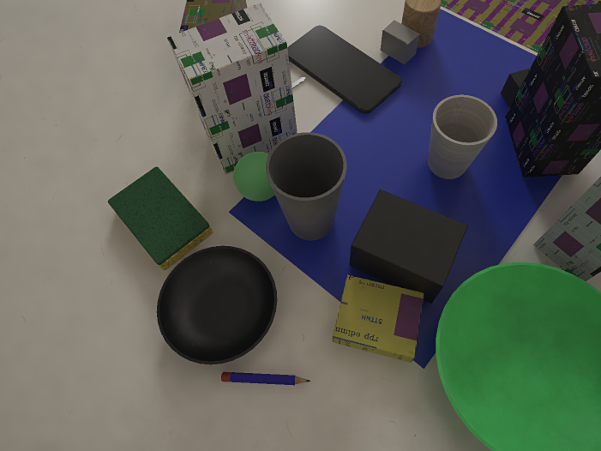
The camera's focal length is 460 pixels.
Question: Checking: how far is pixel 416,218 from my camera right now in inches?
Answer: 17.9

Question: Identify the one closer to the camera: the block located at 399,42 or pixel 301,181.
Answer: pixel 301,181

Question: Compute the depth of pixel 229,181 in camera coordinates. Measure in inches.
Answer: 22.0

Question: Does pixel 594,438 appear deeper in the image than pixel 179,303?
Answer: No

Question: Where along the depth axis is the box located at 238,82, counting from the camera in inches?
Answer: 17.5

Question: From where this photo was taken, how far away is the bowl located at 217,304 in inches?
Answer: 19.2

